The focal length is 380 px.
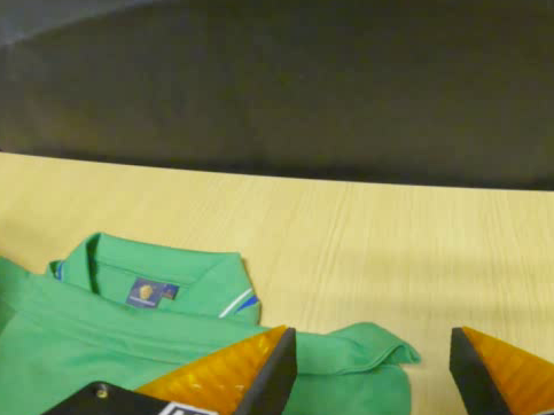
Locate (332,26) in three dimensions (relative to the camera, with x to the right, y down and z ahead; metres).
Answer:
(0.030, -0.133, 0.213)

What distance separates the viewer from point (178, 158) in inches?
14.40

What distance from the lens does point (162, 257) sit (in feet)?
0.876

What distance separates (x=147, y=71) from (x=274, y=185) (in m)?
0.162

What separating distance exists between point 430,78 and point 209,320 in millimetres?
230

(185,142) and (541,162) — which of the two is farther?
(185,142)

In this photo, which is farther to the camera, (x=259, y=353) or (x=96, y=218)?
(x=96, y=218)

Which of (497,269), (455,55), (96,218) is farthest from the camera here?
(96,218)

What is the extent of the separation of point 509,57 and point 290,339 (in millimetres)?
226

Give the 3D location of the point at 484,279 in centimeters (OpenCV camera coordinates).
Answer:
(13.7, 5.9, 21.7)

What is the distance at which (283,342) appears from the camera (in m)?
0.138

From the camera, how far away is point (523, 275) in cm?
20.9

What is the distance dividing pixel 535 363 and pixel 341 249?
0.573 ft

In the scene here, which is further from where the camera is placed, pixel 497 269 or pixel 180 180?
pixel 180 180

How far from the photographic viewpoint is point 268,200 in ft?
1.002

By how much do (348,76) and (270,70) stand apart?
0.059 m

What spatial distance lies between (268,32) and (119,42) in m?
0.148

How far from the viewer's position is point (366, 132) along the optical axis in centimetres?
27.3

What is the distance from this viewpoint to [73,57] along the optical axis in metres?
0.307

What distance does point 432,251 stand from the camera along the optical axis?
24.2 centimetres

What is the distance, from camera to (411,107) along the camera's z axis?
24.2 centimetres

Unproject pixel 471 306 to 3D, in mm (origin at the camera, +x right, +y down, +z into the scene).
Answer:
(121, 77, 206)

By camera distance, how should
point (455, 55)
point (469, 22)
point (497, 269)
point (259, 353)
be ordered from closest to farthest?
1. point (259, 353)
2. point (469, 22)
3. point (455, 55)
4. point (497, 269)
